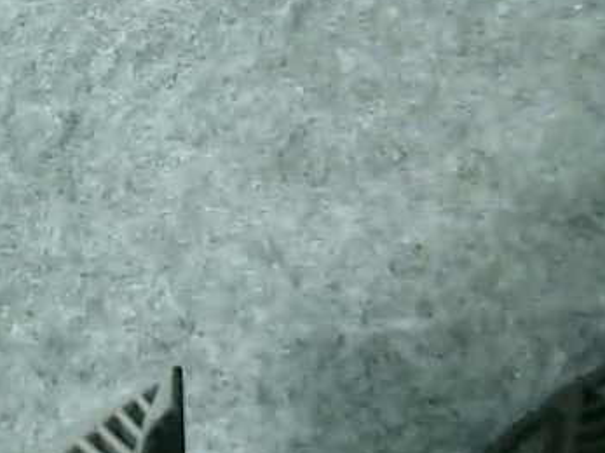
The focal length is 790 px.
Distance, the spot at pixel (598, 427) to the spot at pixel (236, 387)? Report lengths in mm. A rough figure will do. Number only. 77
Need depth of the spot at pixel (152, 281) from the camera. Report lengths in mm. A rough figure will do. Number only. 175
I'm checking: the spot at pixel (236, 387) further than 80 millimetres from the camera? Yep.
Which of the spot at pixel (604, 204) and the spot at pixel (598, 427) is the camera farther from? spot at pixel (604, 204)
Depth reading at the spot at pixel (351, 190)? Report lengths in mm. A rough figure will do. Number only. 172
